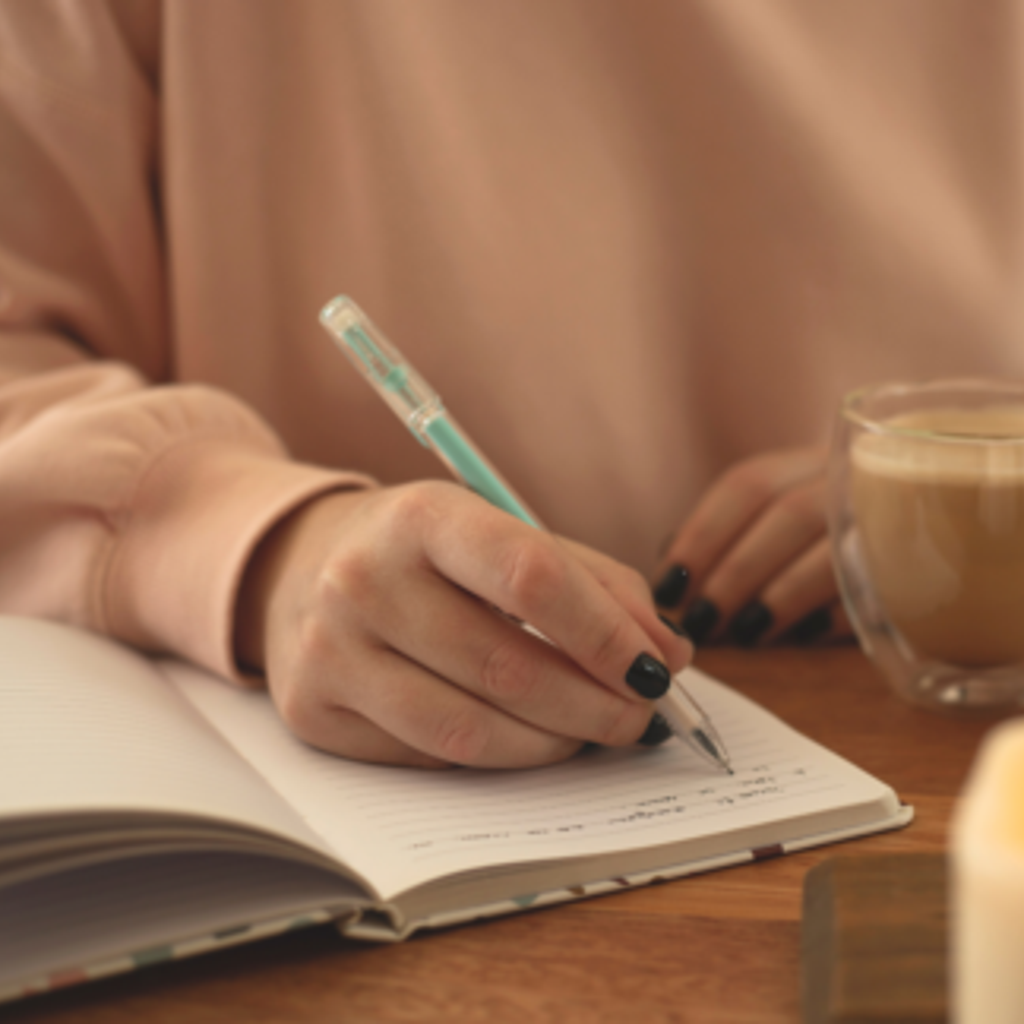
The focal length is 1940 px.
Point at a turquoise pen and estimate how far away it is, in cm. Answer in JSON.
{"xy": [478, 472], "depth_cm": 47.6}
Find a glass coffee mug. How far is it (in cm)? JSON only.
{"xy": [959, 535], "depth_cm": 46.7}
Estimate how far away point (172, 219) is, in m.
0.621
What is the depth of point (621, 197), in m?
0.640
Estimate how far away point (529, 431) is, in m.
0.642
